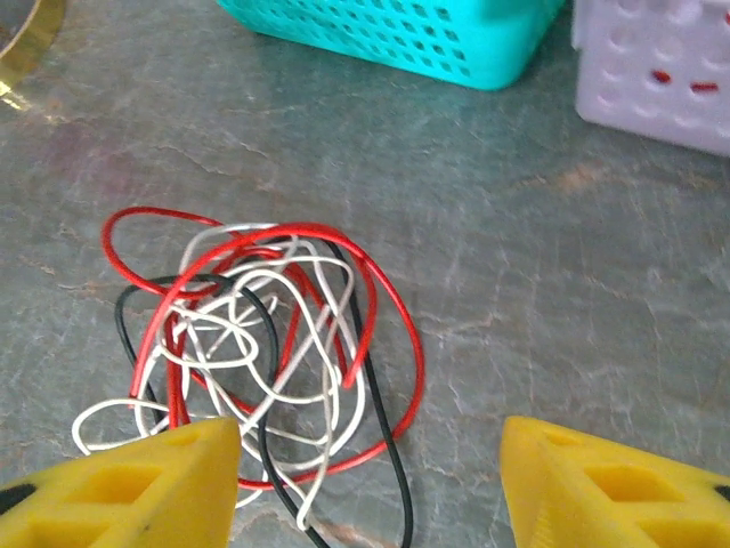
What's the camera depth reading for the spot at <645, 484> (metres)? Leave out the unit.
0.069
The spot at <500, 130> farther than the spot at <496, 48> by (metres)? Leave out the unit.
0.031
From where this photo was taken, how far away is the spot at <72, 520> (metres)? Leave out the unit.
0.057
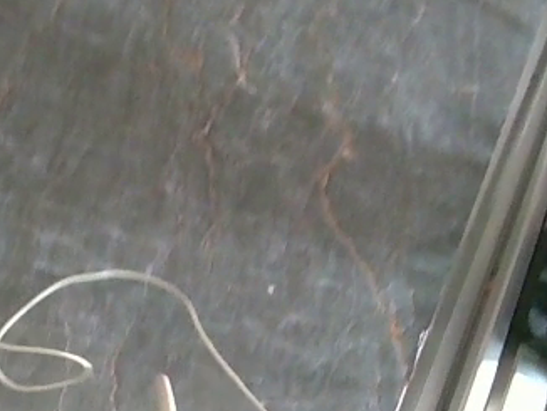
What's the camera depth reading for the spot at <79, 99> (metres)? Leave out the unit.
0.296
The spot at <507, 324> farther than the spot at <15, 114> by (metres)? Leave out the unit.
0.069
From where this photo was taken, how far away is the spot at <131, 178> (metres)? Leave out the unit.
0.288
